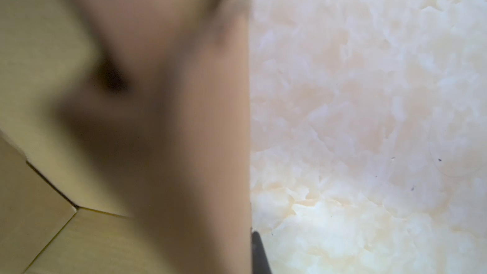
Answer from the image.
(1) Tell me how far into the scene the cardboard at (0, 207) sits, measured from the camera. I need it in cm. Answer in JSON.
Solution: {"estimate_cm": 11.8}
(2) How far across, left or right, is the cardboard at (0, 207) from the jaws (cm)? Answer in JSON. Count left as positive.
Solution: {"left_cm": 13.8}
